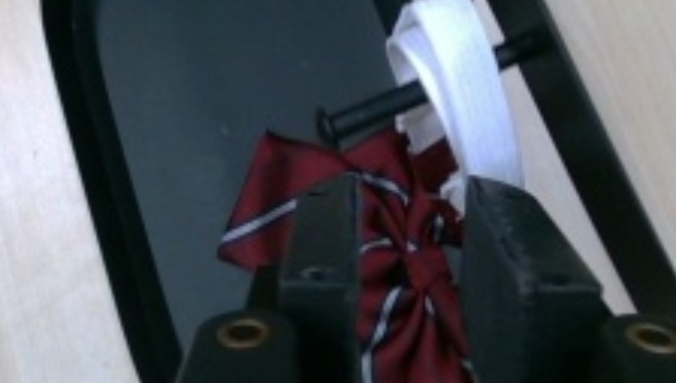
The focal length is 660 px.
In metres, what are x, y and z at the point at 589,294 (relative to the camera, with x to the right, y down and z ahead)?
(0.027, 0.011, 0.071)

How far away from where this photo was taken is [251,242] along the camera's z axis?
285mm

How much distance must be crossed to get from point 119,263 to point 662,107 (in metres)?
0.260

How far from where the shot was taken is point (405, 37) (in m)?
0.119

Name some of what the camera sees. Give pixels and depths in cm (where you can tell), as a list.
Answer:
- strap (454, 70): 11.2 cm
- bow tie (267, 194)
- peg (372, 116): 11.6 cm

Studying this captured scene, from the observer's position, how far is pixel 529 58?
0.116 metres

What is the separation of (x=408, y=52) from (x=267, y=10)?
204 millimetres

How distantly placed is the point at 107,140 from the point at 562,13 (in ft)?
0.728

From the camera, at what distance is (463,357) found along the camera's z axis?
25.6 cm

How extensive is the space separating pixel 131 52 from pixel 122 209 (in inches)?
2.90

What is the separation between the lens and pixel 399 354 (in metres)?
0.258

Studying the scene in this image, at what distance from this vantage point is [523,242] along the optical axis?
0.080m

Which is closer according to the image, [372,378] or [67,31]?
[372,378]

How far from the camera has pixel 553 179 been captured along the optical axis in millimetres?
300

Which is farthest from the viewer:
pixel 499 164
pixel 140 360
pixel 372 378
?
pixel 140 360

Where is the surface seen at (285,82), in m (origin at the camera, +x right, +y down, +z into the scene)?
(-0.024, -0.050, 0.303)

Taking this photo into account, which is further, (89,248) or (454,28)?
(89,248)

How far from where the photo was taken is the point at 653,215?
0.297 metres
